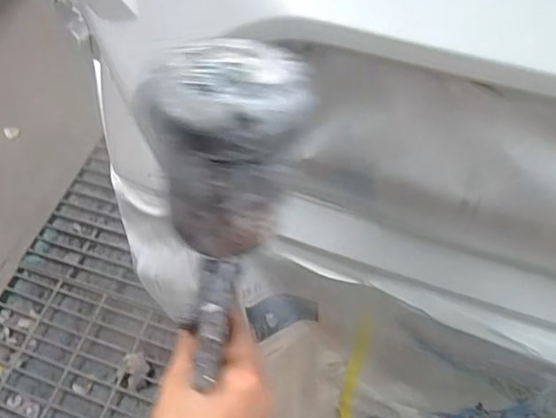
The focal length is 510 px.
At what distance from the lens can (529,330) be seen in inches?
18.51

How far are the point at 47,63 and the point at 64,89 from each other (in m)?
0.102

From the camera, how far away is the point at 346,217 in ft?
1.589

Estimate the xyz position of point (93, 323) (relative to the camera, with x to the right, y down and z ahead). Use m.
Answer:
(-0.418, 0.260, 1.160)

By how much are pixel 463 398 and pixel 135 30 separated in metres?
0.546

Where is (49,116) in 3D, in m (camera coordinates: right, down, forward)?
(-0.644, -0.260, 1.441)

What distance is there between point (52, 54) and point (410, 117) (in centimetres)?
141.9

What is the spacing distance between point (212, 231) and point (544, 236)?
248mm

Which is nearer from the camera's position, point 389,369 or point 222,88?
point 222,88

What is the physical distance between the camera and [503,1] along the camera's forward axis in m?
0.301

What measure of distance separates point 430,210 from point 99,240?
3.330 ft

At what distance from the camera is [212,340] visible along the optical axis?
0.341 metres

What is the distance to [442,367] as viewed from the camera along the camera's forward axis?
57.4 centimetres

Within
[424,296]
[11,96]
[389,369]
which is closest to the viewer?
[424,296]

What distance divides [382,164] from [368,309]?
0.205 m

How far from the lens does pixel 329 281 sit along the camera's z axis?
1.757ft

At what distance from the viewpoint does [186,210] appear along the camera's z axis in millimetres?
323

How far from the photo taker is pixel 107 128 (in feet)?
2.625

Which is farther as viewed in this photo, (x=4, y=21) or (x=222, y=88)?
(x=4, y=21)

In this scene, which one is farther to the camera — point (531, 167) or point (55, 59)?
point (55, 59)

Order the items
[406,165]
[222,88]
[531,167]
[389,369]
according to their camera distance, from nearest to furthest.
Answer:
[222,88], [531,167], [406,165], [389,369]

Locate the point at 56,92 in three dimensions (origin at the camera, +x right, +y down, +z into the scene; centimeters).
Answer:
(-63.7, -33.4, 147.0)

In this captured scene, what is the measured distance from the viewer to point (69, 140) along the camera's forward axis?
140.8cm
